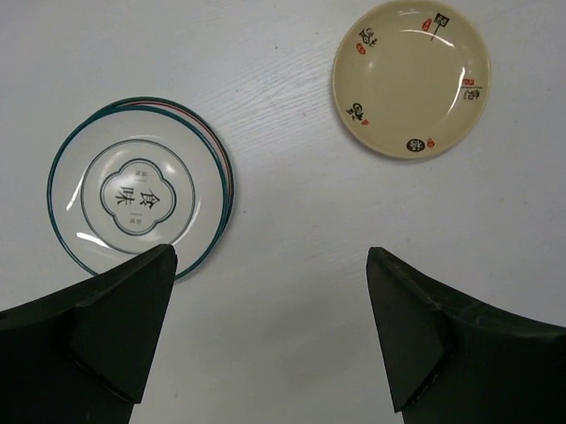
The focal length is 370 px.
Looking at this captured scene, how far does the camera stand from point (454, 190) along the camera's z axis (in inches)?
14.62

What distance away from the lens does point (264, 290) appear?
38.5 cm

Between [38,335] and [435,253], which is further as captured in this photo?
[435,253]

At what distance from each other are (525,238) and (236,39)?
0.357m

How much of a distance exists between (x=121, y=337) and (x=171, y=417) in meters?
0.360

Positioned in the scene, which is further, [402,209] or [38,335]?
[402,209]

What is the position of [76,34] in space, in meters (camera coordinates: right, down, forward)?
(-0.211, -0.181, 0.371)

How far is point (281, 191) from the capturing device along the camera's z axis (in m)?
0.376

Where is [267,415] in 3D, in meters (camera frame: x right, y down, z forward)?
(-0.017, 0.222, 0.396)

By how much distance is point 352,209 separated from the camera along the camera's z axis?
0.376 metres

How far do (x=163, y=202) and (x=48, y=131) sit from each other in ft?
0.478

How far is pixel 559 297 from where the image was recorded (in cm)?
37.6

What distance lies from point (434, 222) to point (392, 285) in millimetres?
288

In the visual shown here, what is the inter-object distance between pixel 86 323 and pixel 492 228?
389mm

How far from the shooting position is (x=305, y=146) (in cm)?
37.3

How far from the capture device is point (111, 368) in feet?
0.321

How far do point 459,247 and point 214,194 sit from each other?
25.5 centimetres

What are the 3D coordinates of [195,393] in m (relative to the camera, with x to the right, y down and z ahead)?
(-0.096, 0.199, 0.396)

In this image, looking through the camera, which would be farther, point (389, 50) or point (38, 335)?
point (389, 50)

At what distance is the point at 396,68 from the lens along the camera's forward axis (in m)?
0.364

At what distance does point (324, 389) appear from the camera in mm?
391
